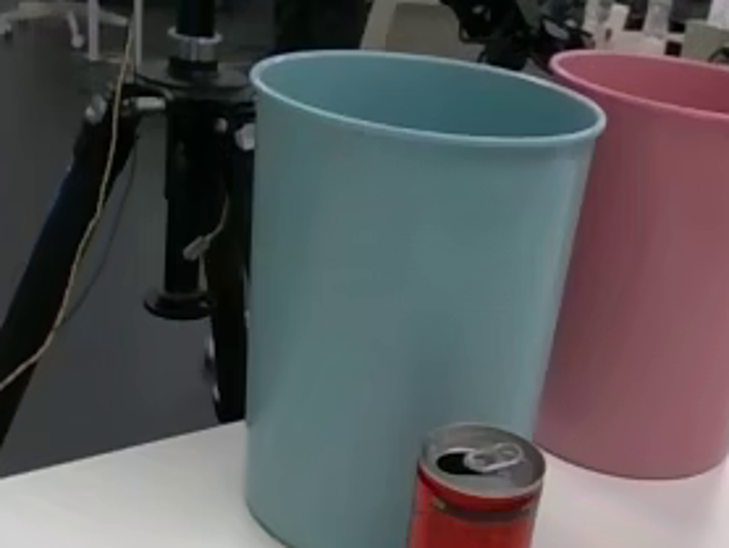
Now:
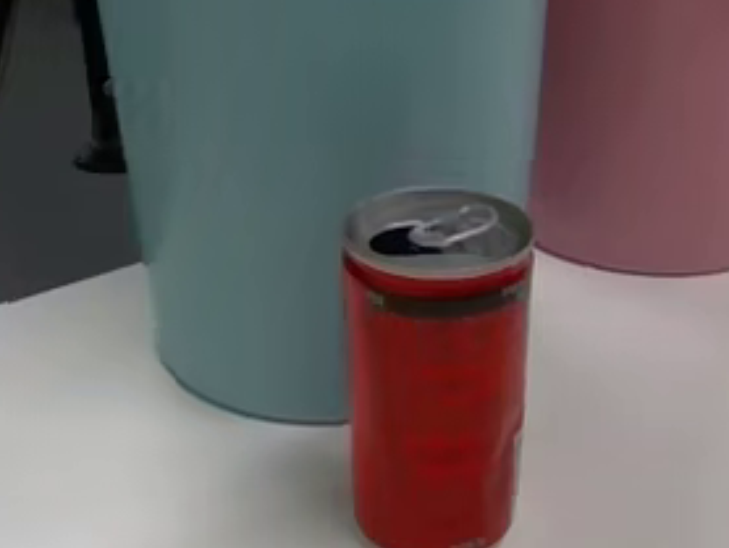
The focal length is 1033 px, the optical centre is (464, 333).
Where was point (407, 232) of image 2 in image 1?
[461, 457]
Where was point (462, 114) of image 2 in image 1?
[500, 369]
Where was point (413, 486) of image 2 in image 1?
out of view
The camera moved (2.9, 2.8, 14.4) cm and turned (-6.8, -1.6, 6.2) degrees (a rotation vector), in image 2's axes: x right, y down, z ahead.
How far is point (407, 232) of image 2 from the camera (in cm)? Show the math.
Same point in image 1: (461, 457)
Lens distortion: small
Without the rotation = (461, 457) rotated by (6.8, 1.6, -6.2) degrees = (496, 332)
Shift in y = 332 - 232 = 100 px
Pixels from centre = 332 - 333 = -1 px
Depth = (focal length * move down - pixels from centre * move ahead) / shift = (1033 * 2.8 - (-1) * 14.4) / 100 = (2892.4 - (-14.4)) / 100 = 2906.8 / 100 = 29.1 cm
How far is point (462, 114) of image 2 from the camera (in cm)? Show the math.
Same point in image 1: (500, 369)
Lens distortion: small
Without the rotation = (500, 369) rotated by (6.8, 1.6, -6.2) degrees = (526, 241)
Shift in y = 241 - 114 = 127 px
Pixels from centre = 241 - 333 = -92 px
Depth = (focal length * move down - pixels from centre * move ahead) / shift = (1033 * 2.8 - (-92) * 14.4) / 127 = (2892.4 - (-1324.8)) / 127 = 4217.2 / 127 = 33.2 cm
